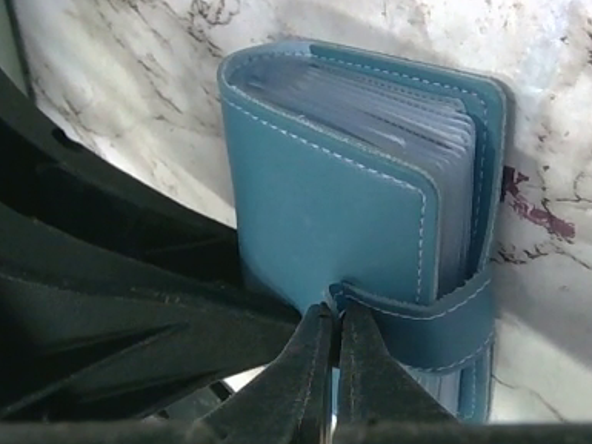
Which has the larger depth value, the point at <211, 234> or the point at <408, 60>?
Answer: the point at <211, 234>
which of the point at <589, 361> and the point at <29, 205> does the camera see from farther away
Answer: the point at <29, 205>
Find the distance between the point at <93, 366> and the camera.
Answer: 161 mm
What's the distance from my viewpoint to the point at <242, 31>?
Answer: 181 mm
